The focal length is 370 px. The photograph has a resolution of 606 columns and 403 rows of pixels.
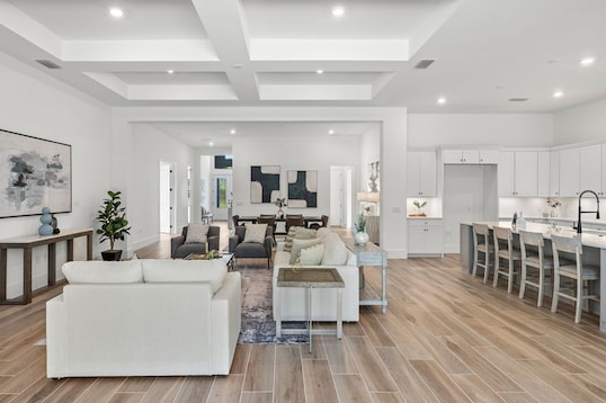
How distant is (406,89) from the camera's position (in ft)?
19.8

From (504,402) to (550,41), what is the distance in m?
3.81

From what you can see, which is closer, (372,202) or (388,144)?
(388,144)

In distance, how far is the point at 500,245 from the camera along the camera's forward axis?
600 cm

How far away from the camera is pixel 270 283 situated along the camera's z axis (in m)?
5.40

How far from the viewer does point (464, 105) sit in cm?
727

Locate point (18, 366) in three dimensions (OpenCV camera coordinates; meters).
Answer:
(-2.23, 1.29, 2.80)

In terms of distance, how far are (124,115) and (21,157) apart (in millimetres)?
2627

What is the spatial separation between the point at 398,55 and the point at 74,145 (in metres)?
5.16

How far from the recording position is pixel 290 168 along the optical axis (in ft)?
36.9

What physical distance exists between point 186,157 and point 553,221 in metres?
10.0

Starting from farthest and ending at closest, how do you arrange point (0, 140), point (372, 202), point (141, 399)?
point (372, 202)
point (0, 140)
point (141, 399)

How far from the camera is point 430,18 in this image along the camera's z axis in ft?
12.9

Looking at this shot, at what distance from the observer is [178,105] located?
6.81m

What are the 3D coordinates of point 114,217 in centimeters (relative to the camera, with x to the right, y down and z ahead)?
(-365, 31, 695)

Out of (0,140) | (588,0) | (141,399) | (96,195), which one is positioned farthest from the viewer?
(96,195)

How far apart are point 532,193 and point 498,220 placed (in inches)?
34.8

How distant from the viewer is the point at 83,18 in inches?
153

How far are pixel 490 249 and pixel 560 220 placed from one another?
2136mm

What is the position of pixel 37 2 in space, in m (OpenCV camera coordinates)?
(-2.64, -1.98, 3.50)

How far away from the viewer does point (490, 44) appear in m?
4.26
